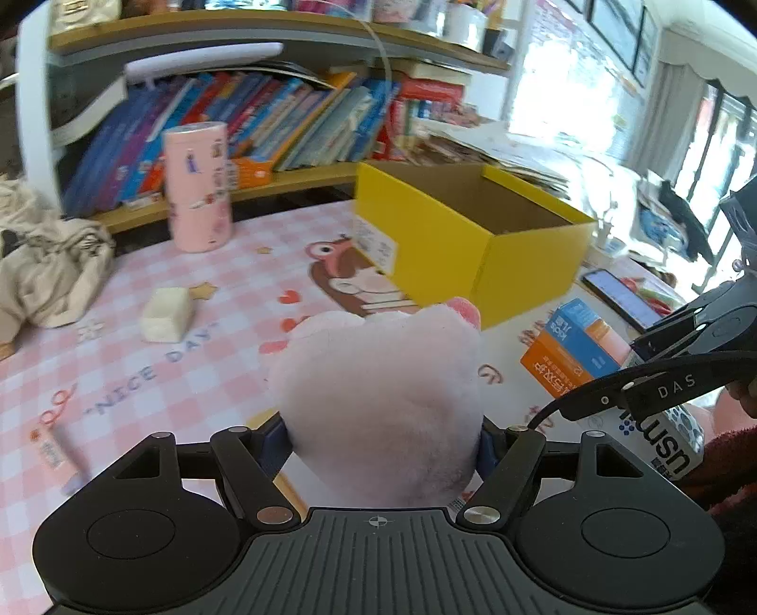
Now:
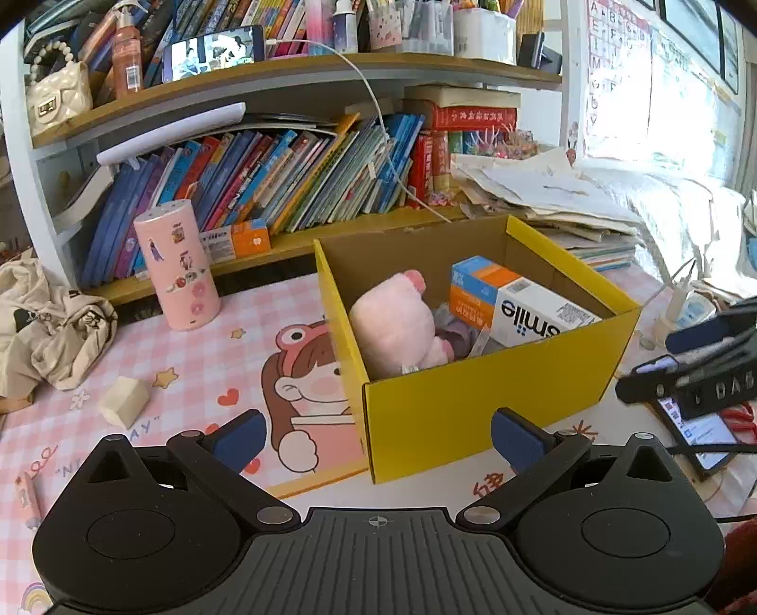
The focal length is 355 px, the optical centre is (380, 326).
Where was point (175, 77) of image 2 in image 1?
[212, 8]
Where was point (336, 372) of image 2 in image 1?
[379, 272]
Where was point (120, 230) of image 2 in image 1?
[113, 156]
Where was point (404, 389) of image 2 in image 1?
[505, 244]
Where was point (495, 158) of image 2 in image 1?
[449, 124]
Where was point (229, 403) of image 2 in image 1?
[293, 301]
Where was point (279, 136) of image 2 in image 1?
[285, 81]
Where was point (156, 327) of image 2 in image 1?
[160, 253]
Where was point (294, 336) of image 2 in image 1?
[323, 250]
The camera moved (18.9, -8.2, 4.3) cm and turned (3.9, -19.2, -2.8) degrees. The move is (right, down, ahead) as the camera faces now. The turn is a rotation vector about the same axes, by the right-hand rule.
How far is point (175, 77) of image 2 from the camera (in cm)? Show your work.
Same point in image 1: (212, 8)
Lens distortion: too large to triangulate
Estimated depth ≈ 34.5 cm
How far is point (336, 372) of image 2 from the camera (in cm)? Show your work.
Same point in image 1: (379, 272)
Lens distortion: small
Corrected for the turn = (379, 272) rotated by (-3.9, 19.2, 2.8) degrees = (504, 297)
Disparity in x = 504 - 336 = 168 px
Pixels from centre = 504 - 380 = 124 px
Depth = (focal length · move right - pixels from centre · move ahead) / disparity = (355 · 18.9 - 124 · 4.3) / 168 = (6709.5 - 533.2) / 168 = 6176.3 / 168 = 36.8 cm
